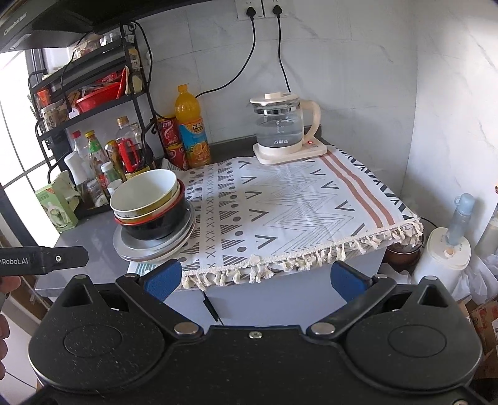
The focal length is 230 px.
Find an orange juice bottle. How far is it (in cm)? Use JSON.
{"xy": [190, 125], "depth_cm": 67.4}
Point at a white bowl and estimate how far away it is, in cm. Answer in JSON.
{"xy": [149, 190], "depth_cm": 49.5}
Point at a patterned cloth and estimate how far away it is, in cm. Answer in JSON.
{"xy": [263, 221], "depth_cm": 50.3}
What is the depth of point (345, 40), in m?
0.663
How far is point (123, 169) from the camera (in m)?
0.640
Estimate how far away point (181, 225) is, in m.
0.447
